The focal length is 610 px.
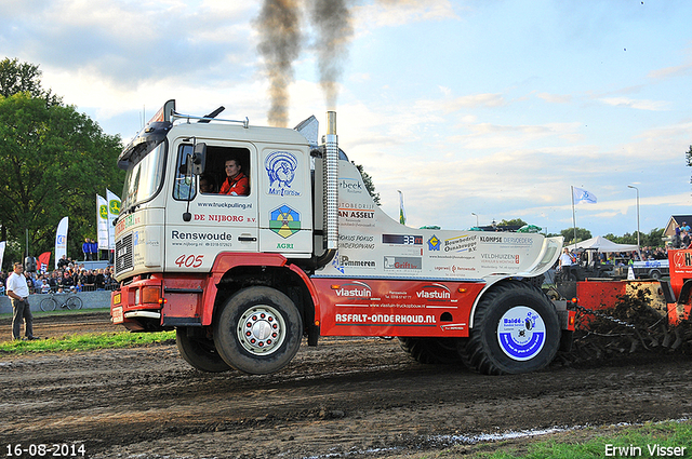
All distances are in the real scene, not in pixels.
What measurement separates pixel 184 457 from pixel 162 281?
104 inches

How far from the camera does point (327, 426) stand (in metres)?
5.53

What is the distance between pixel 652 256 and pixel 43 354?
36371mm

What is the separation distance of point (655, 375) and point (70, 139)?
151ft

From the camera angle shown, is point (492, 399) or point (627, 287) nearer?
point (492, 399)

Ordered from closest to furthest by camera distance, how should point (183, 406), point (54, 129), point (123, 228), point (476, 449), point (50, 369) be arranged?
point (476, 449)
point (183, 406)
point (123, 228)
point (50, 369)
point (54, 129)

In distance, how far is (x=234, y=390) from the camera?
7375 millimetres

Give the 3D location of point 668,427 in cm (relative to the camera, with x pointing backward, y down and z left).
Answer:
(-502, 163, -265)

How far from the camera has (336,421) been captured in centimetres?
567

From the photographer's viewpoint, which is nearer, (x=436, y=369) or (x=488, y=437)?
(x=488, y=437)

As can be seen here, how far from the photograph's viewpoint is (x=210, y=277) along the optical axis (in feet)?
23.0

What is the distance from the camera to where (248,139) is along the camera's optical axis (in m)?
7.36

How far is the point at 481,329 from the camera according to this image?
7969 millimetres

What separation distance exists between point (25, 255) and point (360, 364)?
41.2 metres

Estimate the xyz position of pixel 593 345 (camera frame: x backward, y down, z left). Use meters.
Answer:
(-9.20, 1.74, -3.72)

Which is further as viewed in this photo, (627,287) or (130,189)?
(627,287)

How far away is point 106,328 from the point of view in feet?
54.1

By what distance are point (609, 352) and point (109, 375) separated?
7.33 m

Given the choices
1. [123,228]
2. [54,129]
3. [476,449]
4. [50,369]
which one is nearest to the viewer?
[476,449]

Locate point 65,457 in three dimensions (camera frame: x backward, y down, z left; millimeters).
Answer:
(-4762, 1778, 2186)

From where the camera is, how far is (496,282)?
832 cm

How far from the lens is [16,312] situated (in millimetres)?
13750

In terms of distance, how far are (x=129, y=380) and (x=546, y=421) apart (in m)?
5.48
